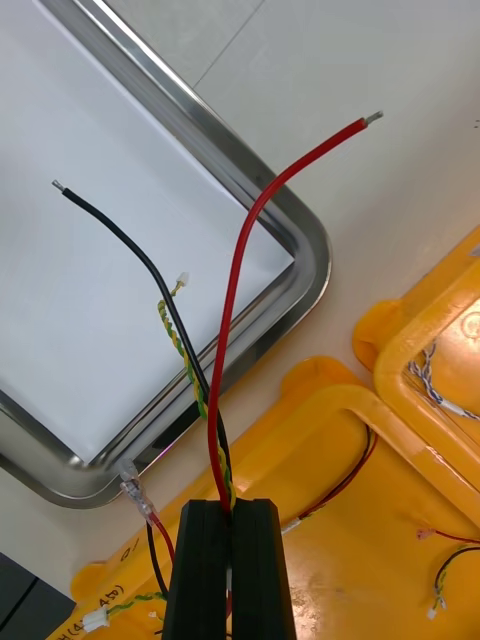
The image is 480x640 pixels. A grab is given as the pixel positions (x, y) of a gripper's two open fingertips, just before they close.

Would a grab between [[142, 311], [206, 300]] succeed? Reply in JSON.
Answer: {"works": true}

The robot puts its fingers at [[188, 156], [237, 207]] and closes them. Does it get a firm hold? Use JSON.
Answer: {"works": false, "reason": "finger_hits_object"}

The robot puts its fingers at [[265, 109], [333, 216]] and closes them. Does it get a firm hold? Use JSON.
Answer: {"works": true}

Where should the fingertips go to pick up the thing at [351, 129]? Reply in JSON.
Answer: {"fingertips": [[270, 144], [314, 197]]}

